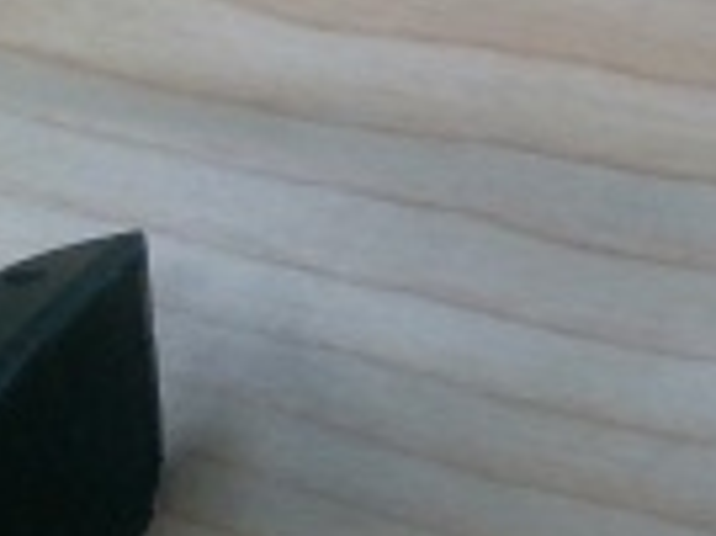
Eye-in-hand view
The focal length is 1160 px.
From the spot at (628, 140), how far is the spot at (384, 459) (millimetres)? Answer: Approx. 40 millimeters
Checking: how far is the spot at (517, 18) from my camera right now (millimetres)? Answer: Approx. 122 millimeters
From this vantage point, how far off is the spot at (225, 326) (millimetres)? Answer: Approx. 110 millimeters
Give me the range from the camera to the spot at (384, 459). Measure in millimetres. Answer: Approx. 102 millimeters
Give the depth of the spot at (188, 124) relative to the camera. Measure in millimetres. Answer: Approx. 120 millimeters
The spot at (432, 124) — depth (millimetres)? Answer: Approx. 117 millimeters
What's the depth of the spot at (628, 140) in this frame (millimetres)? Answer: Approx. 114 millimeters
